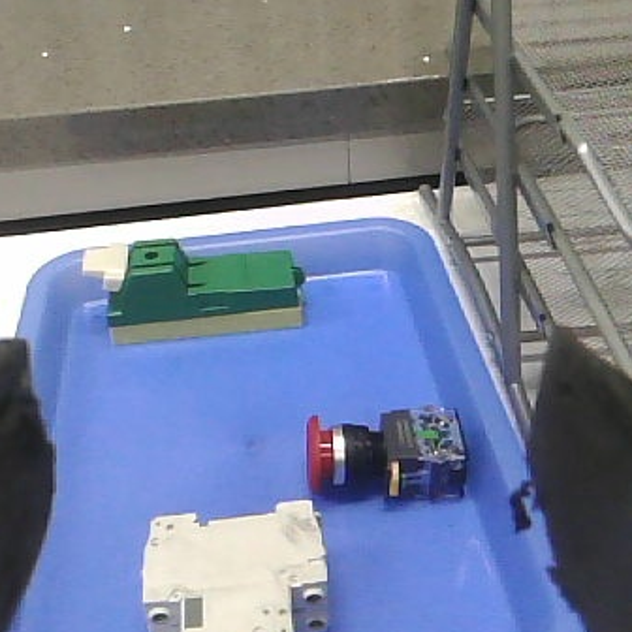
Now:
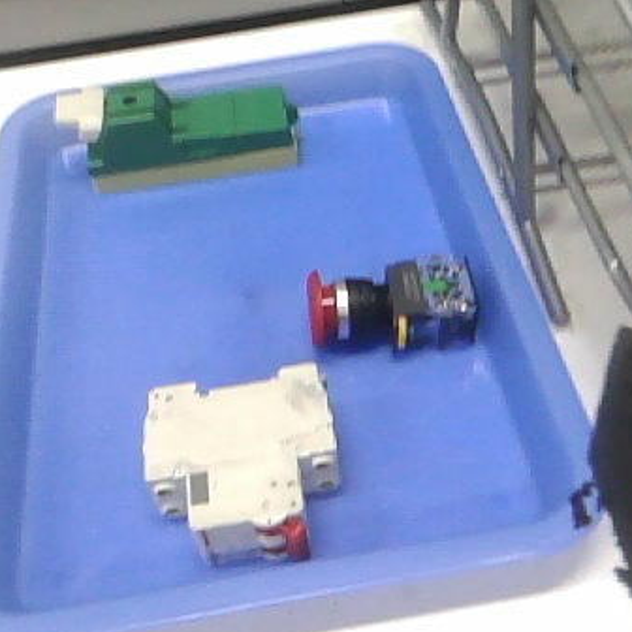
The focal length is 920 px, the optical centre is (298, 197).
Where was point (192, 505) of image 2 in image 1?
[186, 628]
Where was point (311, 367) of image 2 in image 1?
[307, 503]
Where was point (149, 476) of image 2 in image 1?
[146, 599]
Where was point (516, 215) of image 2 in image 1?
[504, 377]
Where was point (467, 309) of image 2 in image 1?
[457, 458]
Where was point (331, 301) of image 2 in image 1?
[329, 445]
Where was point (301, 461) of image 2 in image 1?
[293, 592]
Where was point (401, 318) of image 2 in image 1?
[394, 464]
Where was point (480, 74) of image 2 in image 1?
[473, 250]
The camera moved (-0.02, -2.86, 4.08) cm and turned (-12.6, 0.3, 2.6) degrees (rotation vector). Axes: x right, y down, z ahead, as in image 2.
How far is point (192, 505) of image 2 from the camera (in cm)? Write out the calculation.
In image 1: (186, 628)
Lens distortion: small
Corrected for the turn = (186, 628) rotated by (12.6, -0.3, -2.6) degrees = (203, 405)
Parallax in y = 405 - 505 = -100 px
Pixels from centre = 405 - 197 = 208 px
Depth = (focal length * move down - pixels from centre * move ahead) / parallax = (920 * (-2.86) - 208 * 4.08) / (-100) = (-2631.2 - 848.64) / (-100) = -3479.84 / (-100) = 34.8 cm
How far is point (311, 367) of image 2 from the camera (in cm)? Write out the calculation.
In image 1: (307, 503)
Lens distortion: small
Corrected for the turn = (307, 503) rotated by (12.6, -0.3, -2.6) degrees = (311, 290)
Parallax in y = 290 - 367 = -77 px
Pixels from centre = 290 - 197 = 93 px
Depth = (focal length * move down - pixels from centre * move ahead) / parallax = (920 * (-2.86) - 93 * 4.08) / (-77) = (-2631.2 - 379.44) / (-77) = -3010.64 / (-77) = 39.1 cm
